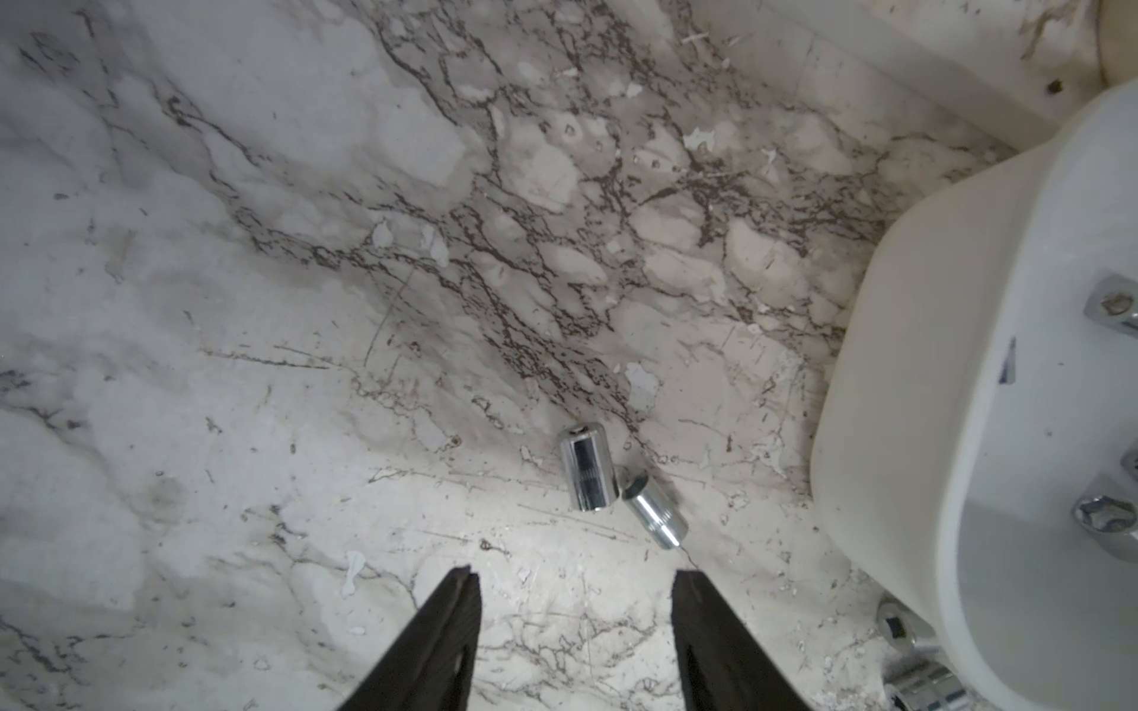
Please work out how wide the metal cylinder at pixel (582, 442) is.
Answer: 0.016 meters
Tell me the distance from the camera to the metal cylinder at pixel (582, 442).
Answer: 0.137 meters
